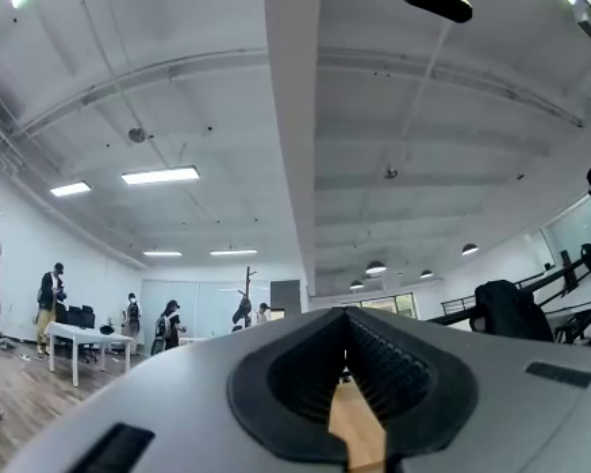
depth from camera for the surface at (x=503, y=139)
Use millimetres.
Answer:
2284 mm
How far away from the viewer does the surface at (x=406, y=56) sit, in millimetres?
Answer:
1356 mm
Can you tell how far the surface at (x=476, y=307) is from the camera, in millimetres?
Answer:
1099 mm
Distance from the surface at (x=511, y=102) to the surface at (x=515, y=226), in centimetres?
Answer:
410.4 cm
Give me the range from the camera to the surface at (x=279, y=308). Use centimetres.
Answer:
564.5 cm
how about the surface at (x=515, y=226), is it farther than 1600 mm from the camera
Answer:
yes
